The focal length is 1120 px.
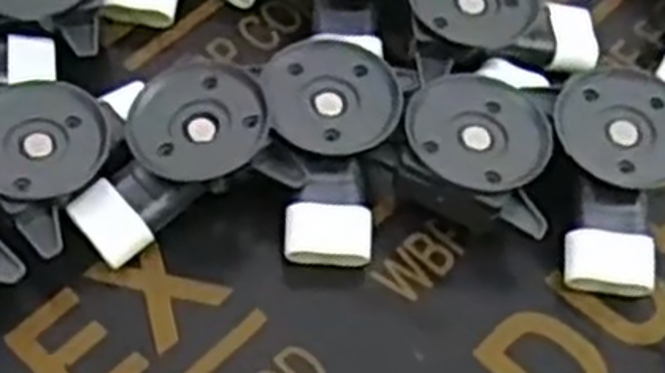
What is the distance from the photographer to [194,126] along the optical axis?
33.5 cm

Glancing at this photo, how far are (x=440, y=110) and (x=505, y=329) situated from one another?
6.9 cm

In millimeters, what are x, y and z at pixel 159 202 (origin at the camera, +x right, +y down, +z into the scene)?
(-52, 5, 332)

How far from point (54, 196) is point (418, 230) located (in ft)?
0.372

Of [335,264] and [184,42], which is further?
[184,42]

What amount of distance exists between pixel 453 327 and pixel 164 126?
0.105 meters

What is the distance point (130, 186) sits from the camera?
336 mm

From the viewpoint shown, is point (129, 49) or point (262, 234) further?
point (129, 49)

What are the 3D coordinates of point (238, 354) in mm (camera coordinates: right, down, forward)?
(-27, 49, 324)

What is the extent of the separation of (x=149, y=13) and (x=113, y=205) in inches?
3.21

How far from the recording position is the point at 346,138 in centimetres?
34.0

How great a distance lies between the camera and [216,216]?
353 mm

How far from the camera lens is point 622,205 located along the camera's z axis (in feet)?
1.138

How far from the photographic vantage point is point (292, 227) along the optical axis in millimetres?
338

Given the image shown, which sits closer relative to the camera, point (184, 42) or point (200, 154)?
point (200, 154)

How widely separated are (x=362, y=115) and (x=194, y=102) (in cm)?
5.2

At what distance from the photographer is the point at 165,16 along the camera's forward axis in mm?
382

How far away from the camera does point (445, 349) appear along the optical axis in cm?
33.1

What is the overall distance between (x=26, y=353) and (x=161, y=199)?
0.197 ft

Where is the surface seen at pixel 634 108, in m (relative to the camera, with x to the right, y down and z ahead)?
(0.092, -0.024, 0.355)

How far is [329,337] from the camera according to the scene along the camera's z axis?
1.082ft
